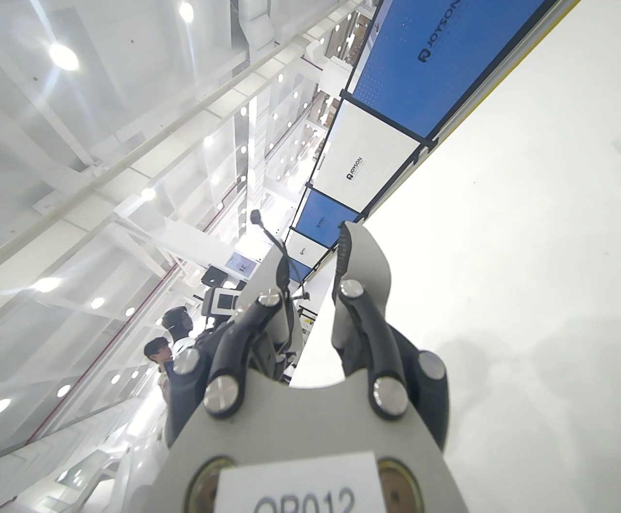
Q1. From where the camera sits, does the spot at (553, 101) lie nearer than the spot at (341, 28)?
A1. yes

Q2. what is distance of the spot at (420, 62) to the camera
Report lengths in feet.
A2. 6.1 feet.

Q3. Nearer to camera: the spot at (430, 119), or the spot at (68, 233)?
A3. The closer one is the spot at (430, 119).

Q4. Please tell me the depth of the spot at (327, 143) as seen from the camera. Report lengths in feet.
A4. That's 9.1 feet.

